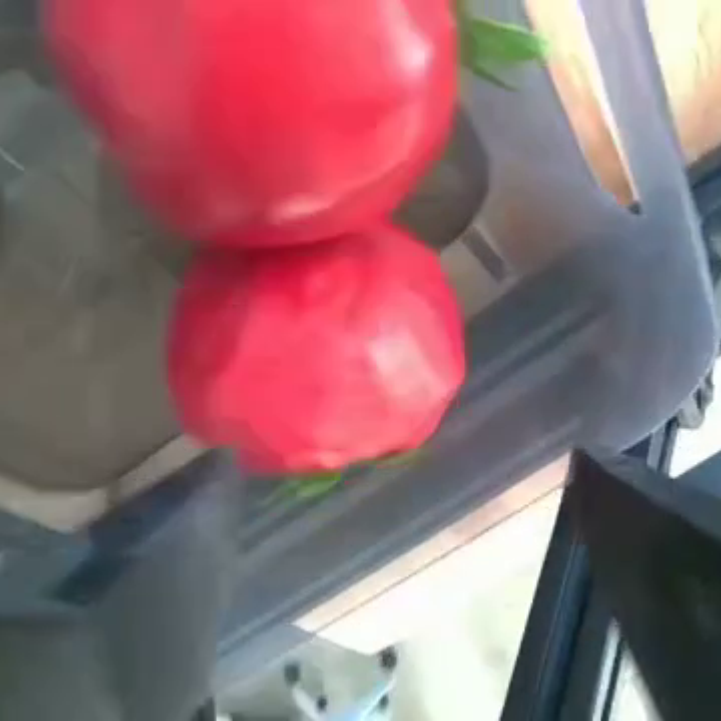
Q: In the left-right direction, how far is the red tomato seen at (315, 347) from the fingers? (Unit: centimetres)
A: 1.7 centimetres left
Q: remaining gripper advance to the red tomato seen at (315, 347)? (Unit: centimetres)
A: 0.9 centimetres
